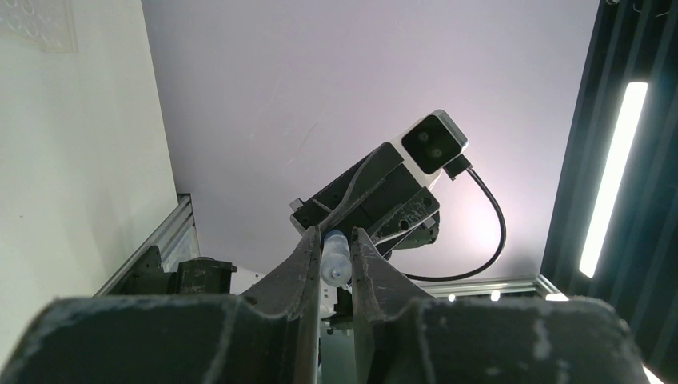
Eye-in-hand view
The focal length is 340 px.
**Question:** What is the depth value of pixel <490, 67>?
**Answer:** Somewhere near 75.7 centimeters.

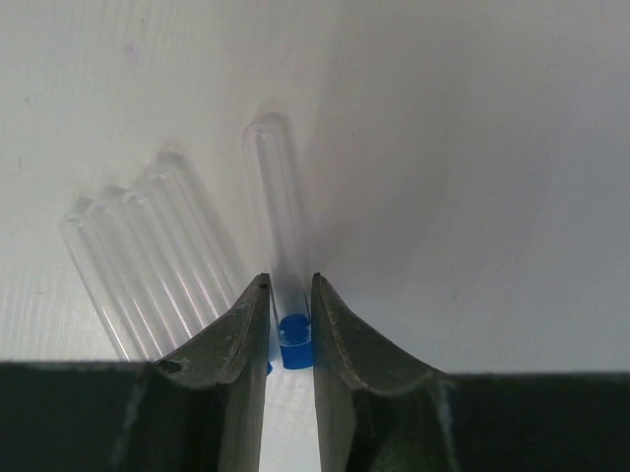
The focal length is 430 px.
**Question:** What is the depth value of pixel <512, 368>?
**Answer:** Somewhere near 14.9 centimeters.

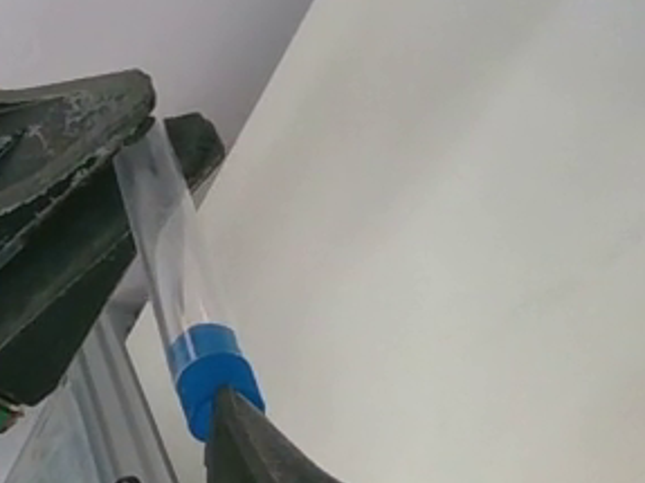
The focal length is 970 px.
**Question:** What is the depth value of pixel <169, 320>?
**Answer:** Somewhere near 15.8 centimeters.

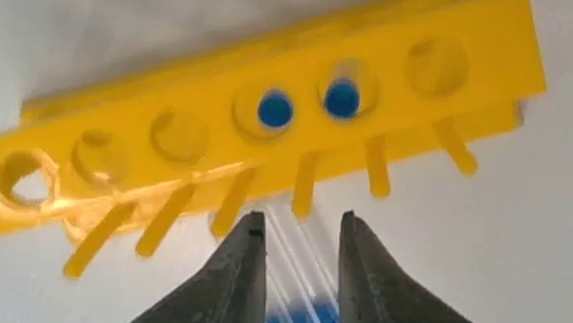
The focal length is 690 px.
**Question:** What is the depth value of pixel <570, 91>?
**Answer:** Somewhere near 32.4 centimeters.

